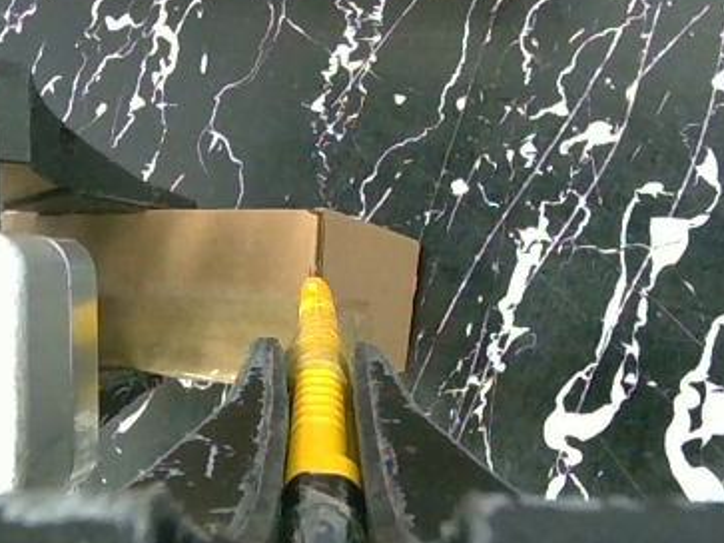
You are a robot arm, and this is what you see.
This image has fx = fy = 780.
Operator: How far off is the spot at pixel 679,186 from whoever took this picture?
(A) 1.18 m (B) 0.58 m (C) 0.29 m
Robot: C
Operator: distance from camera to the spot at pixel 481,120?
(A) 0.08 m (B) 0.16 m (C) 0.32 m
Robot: C
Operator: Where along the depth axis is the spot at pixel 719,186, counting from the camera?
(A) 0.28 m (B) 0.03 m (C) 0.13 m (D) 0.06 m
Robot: A
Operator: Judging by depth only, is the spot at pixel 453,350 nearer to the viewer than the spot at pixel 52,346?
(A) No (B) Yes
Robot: A
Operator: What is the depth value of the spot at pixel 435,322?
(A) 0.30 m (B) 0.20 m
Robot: A
